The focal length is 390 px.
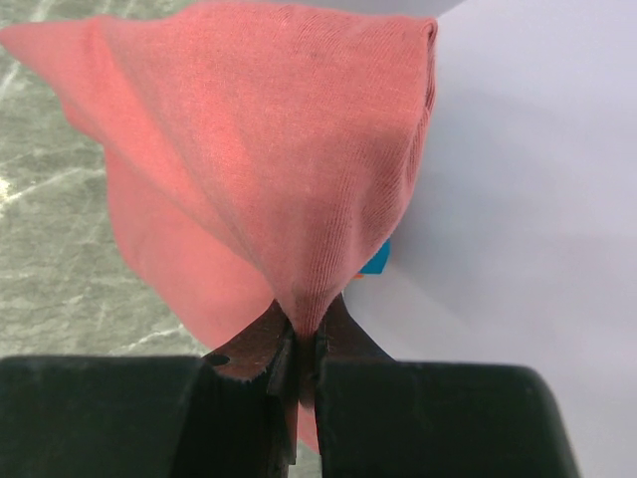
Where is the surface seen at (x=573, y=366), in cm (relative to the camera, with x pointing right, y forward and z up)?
(17.8, 27.8, -9.3)

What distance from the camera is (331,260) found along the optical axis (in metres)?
0.128

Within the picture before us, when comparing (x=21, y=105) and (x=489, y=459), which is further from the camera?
(x=21, y=105)

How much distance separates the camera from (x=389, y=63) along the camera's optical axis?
13.3 cm

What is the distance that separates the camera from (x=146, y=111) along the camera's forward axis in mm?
176

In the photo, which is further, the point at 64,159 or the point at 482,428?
the point at 64,159

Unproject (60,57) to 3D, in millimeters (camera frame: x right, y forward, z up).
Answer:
(-129, 187, 87)

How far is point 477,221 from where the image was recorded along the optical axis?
14.43 inches

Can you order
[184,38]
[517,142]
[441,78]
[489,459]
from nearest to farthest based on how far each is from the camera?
[489,459], [184,38], [517,142], [441,78]

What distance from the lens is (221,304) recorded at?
0.203 m

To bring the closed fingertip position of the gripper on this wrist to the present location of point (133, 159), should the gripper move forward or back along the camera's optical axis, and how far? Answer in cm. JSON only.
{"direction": "forward", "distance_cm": 3.8}

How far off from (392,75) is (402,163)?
0.099 feet

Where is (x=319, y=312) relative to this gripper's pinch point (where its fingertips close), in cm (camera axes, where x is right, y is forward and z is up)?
(0.4, -4.4, -0.2)

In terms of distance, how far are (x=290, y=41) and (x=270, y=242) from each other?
72 millimetres

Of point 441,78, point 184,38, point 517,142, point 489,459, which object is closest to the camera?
point 489,459

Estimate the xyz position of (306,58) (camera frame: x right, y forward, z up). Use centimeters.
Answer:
(-0.7, 13.9, 6.4)

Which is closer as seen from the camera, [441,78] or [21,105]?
[21,105]

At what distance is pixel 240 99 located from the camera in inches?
5.92

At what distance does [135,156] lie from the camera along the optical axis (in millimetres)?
186

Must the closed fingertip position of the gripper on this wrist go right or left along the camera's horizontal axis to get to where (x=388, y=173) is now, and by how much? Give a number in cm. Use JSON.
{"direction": "right", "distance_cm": 2.7}

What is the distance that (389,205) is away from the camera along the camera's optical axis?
138mm

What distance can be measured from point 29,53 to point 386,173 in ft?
0.634

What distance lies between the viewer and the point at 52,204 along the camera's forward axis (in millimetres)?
369

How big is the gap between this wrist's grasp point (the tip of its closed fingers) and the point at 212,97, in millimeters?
84

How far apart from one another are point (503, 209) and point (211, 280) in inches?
10.25

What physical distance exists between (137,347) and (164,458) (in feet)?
1.430

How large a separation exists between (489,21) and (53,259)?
0.479 metres
